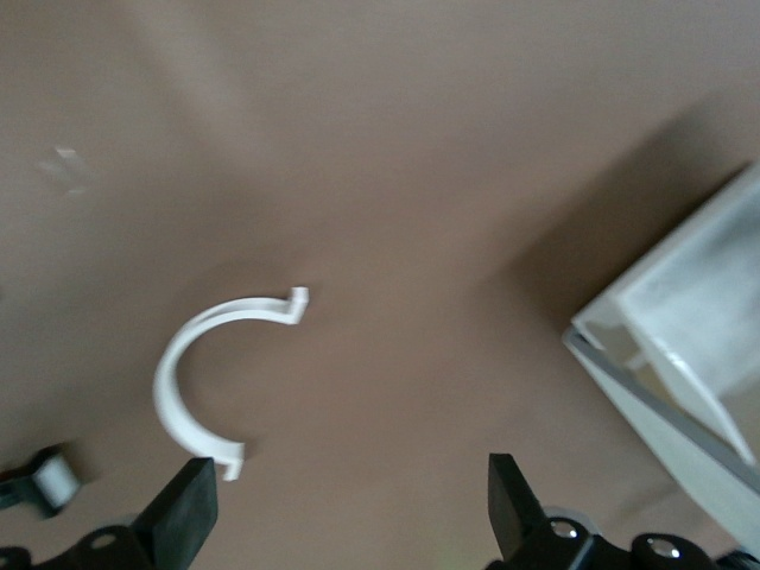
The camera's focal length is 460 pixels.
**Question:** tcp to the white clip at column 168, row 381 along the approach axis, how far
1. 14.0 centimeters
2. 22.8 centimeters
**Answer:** 2.

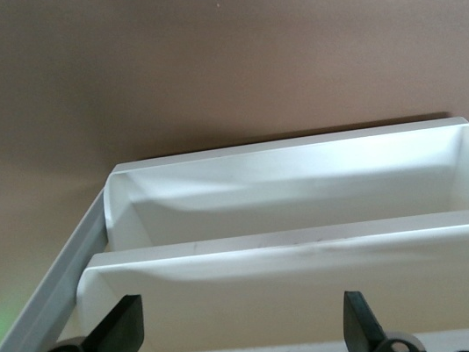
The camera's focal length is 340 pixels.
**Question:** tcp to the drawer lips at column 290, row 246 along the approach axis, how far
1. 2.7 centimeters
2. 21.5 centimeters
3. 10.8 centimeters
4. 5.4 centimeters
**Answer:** 1.

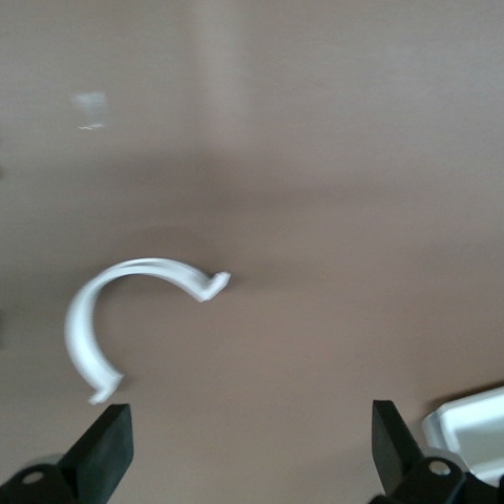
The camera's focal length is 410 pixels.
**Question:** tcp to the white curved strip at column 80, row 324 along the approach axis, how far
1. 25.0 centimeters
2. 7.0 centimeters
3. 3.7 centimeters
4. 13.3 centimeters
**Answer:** 1.

